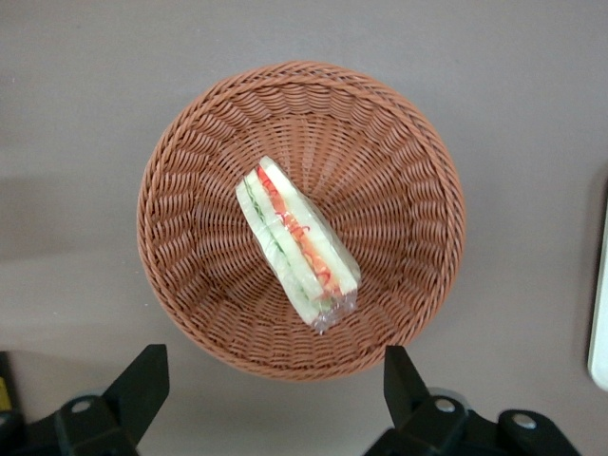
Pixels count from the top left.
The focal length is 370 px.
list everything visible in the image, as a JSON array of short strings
["round woven basket", "wrapped sandwich", "two black gripper fingers", "grey surface", "white object at right edge", "black and yellow object at left edge"]
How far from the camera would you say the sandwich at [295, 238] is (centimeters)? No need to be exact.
From the viewpoint of this photo, the sandwich at [295, 238] is 29 cm away.
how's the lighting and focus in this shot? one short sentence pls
The lighting is soft and even enough to see everything clearly, and the focus is good.
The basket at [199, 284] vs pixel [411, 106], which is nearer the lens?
Between the basket at [199, 284] and pixel [411, 106], the lens is nearest to pixel [411, 106].
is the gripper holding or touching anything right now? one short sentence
No, the gripper is open and isn't holding anything.
